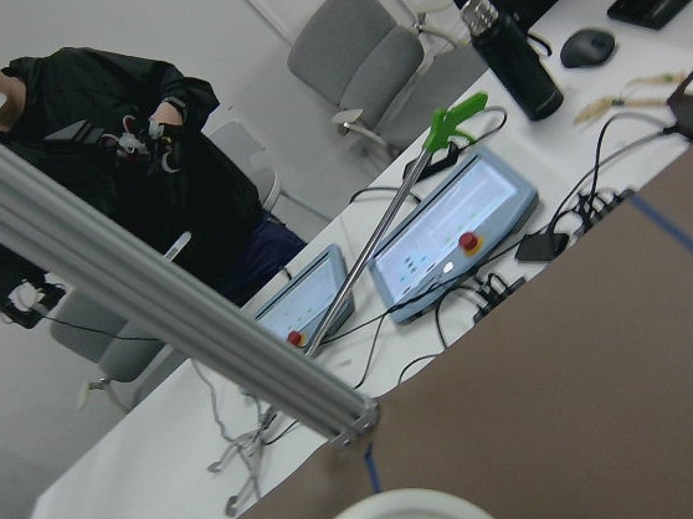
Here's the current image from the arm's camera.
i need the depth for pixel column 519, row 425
around 544 millimeters
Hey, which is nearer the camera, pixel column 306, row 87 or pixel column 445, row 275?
pixel column 445, row 275
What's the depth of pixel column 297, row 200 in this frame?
around 2185 millimeters
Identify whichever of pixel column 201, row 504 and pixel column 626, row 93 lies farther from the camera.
pixel column 201, row 504
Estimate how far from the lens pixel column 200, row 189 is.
around 1494 millimeters
